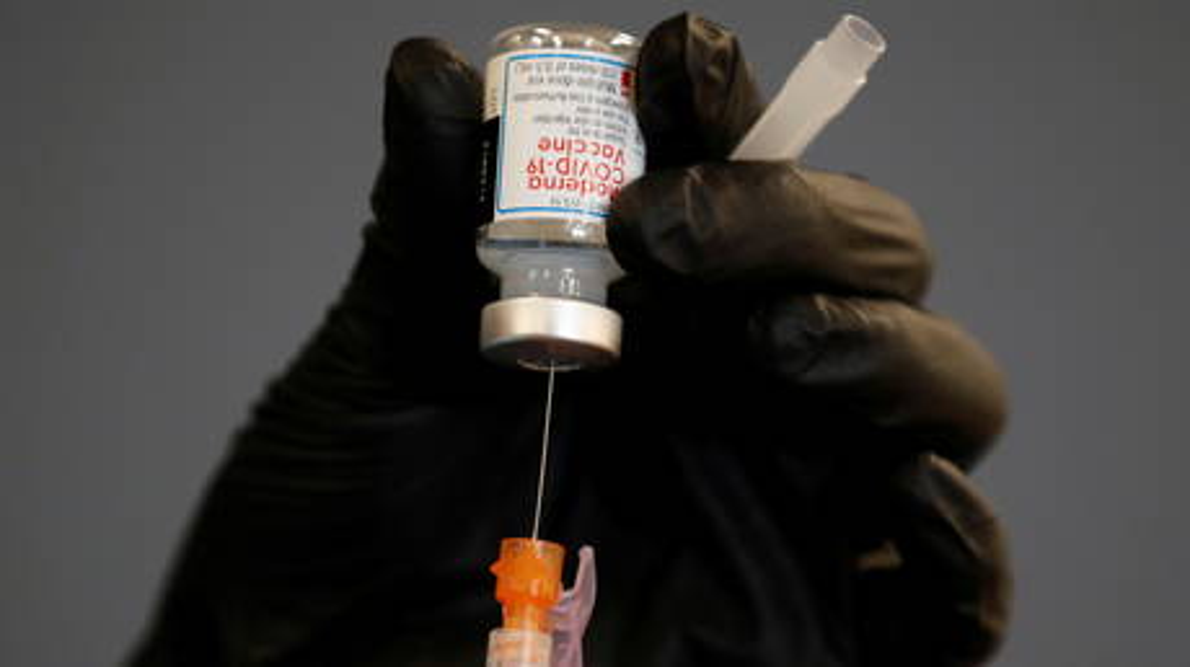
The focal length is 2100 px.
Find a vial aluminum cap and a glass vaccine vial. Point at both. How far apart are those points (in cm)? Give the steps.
Vial aluminum cap: pixel (549, 334), depth ~ 29.7 cm
Glass vaccine vial: pixel (554, 190), depth ~ 29.7 cm
Difference across the image ~ 2.1 cm
Depth difference = 29.7 - 29.7 = 0.0 cm
Total distance = sqrt(difference across the image**2 + depth difference**2) = sqrt(2.1**2 + 0.0**2) = 2.1 cm
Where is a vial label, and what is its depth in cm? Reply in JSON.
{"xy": [557, 135], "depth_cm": 29.9}
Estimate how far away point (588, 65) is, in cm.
30.2
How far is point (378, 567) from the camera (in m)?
0.38
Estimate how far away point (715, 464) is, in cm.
36.9
